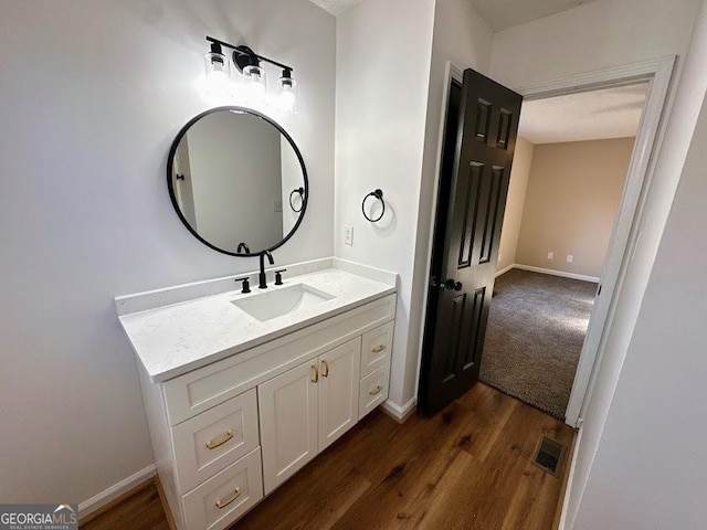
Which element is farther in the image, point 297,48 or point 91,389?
point 297,48

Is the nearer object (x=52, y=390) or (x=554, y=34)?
(x=52, y=390)

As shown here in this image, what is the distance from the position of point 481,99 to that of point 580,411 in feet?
6.27

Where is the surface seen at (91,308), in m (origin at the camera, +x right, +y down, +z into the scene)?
(-1.06, 0.18, 1.16)

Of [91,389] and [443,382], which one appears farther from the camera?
[443,382]

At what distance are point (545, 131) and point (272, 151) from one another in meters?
4.32

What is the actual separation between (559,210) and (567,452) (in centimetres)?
471

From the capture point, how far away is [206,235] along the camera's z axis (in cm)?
142

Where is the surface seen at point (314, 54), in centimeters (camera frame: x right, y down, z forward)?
(-23, -121, 165)

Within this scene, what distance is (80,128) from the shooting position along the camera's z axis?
1.05m

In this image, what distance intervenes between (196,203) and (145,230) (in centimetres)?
24

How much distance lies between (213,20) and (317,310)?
1369 mm

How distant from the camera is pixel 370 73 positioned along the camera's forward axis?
5.27 feet

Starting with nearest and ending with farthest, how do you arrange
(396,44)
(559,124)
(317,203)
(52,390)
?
1. (52,390)
2. (396,44)
3. (317,203)
4. (559,124)

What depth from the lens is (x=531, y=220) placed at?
5.41m

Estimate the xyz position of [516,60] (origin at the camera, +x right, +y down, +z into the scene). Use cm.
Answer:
(96, -120, 169)

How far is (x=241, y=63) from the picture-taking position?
1341mm

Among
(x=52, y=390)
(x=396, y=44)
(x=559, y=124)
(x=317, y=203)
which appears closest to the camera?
(x=52, y=390)

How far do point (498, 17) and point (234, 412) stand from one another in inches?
92.2

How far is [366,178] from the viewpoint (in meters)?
1.74

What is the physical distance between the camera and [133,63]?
1117 millimetres

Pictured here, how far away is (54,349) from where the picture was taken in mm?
1108

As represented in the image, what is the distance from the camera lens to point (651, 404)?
0.77 meters
